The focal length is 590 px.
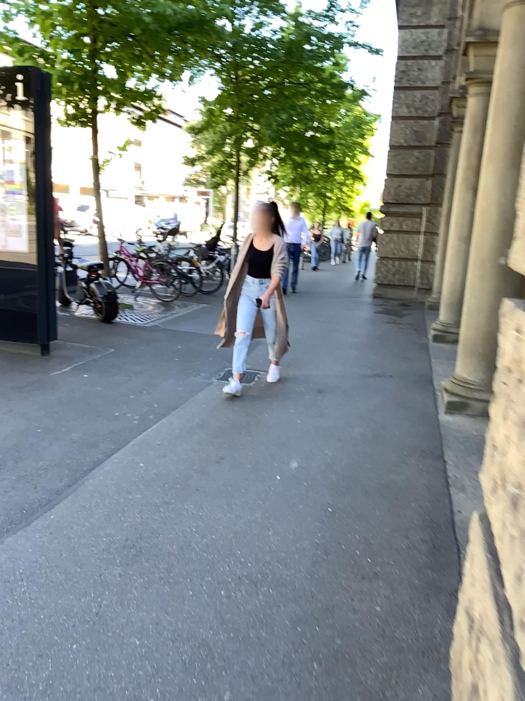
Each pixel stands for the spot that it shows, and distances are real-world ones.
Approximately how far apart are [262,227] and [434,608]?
130 inches

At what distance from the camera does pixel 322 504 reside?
2980 mm

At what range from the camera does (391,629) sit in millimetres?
2066

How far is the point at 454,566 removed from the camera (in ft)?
8.06

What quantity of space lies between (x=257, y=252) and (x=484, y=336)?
1.95m

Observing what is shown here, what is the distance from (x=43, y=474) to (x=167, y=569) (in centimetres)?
113

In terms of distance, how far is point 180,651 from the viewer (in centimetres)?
191

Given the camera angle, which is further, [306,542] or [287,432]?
[287,432]

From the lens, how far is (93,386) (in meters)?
4.75

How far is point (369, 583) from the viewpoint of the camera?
2.33 meters

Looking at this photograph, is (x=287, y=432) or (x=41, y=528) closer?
(x=41, y=528)

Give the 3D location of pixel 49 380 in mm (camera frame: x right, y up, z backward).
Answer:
(-1760, -264, -4812)

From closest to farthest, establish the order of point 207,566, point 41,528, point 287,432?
point 207,566 → point 41,528 → point 287,432

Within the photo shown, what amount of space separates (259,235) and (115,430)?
1.96 m

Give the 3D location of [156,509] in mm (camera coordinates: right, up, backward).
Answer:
(-522, -779, -2842)

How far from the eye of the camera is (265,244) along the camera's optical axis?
188 inches

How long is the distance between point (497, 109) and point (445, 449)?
246 centimetres

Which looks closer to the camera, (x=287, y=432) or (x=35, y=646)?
(x=35, y=646)

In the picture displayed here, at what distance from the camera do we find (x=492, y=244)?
14.1ft

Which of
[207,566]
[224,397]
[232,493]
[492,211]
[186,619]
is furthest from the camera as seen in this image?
[224,397]

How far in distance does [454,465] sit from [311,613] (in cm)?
170

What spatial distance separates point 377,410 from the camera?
4539mm

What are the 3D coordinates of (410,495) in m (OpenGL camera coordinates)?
(0.78, -0.78, -3.11)
